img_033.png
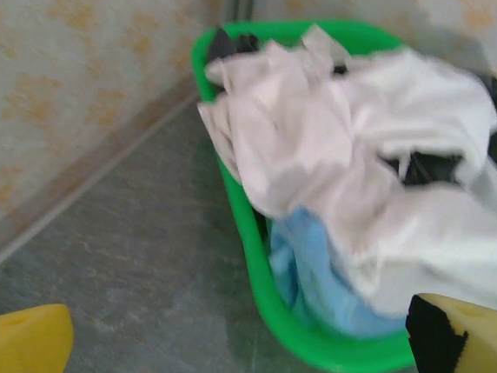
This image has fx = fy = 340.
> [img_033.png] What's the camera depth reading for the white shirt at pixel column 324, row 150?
247 millimeters
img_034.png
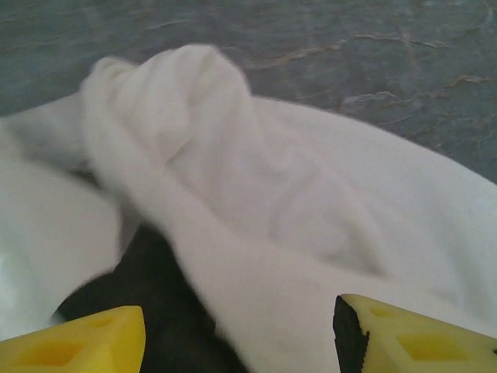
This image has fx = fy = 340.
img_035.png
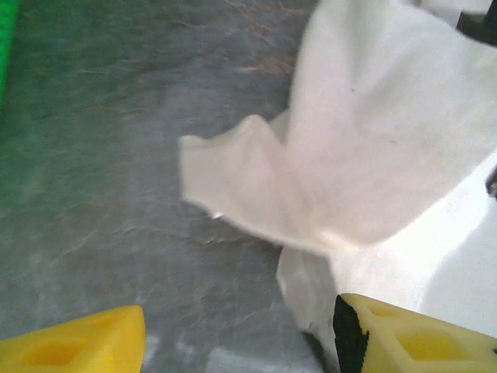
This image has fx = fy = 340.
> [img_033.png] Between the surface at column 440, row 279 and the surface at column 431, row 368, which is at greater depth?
the surface at column 440, row 279
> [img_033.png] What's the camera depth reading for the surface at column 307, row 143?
245 millimeters
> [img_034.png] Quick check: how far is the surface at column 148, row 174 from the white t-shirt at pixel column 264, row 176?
58 millimeters
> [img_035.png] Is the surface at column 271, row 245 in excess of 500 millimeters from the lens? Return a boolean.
false
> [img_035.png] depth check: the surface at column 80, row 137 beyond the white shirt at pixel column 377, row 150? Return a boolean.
true
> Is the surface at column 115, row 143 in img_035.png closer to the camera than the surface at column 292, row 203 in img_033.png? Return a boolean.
true
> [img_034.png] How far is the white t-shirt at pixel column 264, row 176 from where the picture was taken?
175 millimeters
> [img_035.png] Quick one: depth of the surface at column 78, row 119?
202 millimeters
